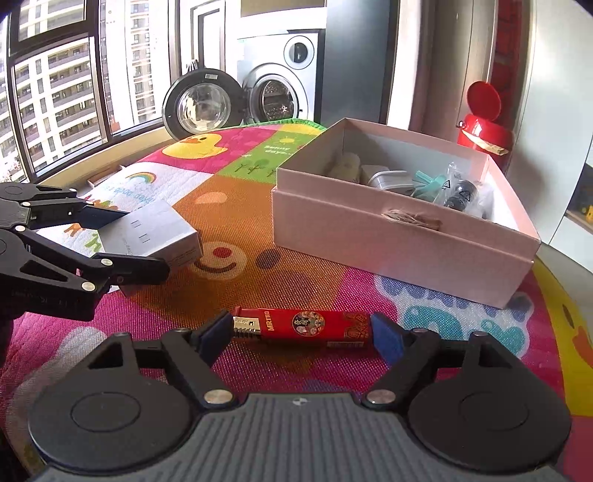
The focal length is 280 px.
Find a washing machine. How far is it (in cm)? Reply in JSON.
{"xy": [277, 84], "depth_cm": 137.6}
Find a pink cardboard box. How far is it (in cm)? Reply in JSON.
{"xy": [478, 260], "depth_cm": 16.0}
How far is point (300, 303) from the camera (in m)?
0.181
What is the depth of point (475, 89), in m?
0.897
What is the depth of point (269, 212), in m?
0.267
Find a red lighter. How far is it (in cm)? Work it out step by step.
Pixel: (330, 328)
Edge pixels: (301, 342), (303, 310)
Apparent size = sqrt((303 - 301)^2 + (342 - 310)^2) = 32 px
True size ≈ 1.6 cm
Depth = focal length * true size / apparent size = 280 * 1.6 / 32 = 14.0 cm
